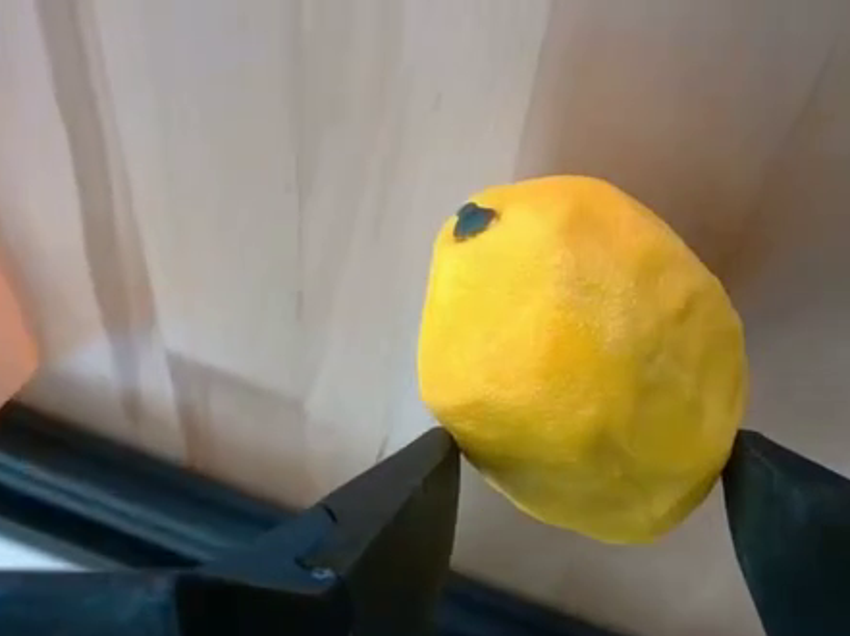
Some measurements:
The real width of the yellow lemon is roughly 2.3 in.
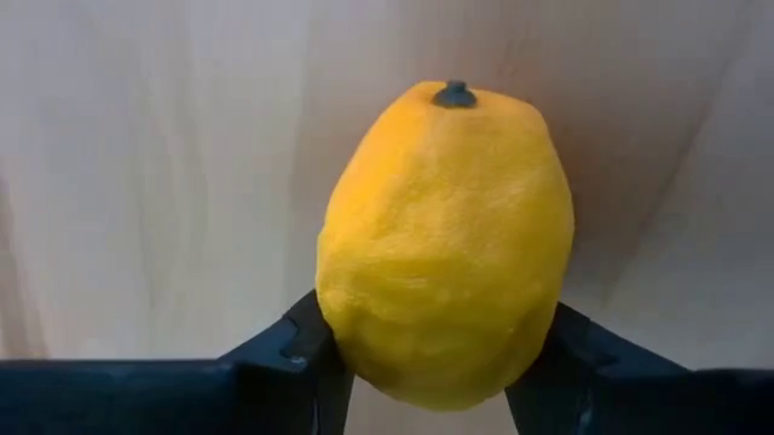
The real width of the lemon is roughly 1.8 in.
